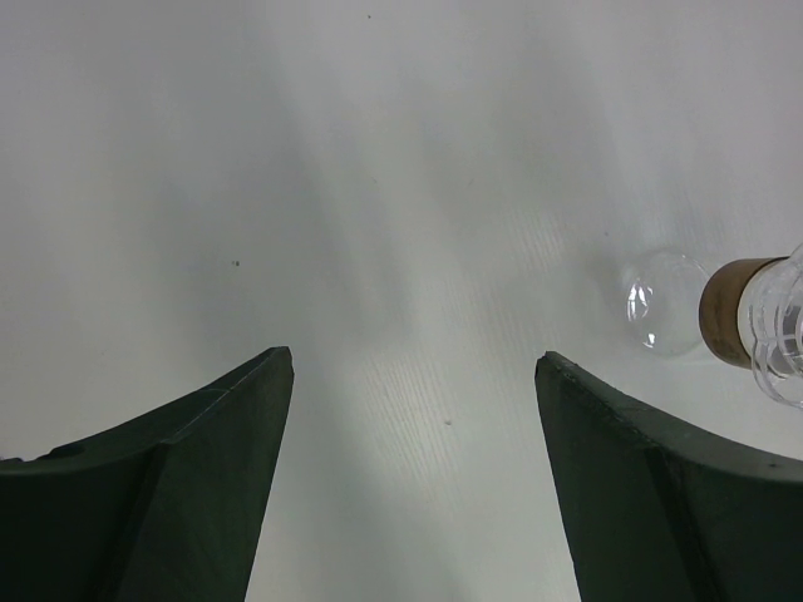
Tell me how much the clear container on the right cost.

The photo doesn't show what the clear container cost, so I can't tell.

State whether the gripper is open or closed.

It's open.

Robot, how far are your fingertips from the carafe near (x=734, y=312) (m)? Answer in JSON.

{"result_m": 0.226}

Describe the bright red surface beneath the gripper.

The surface is whitish-grey, not red.

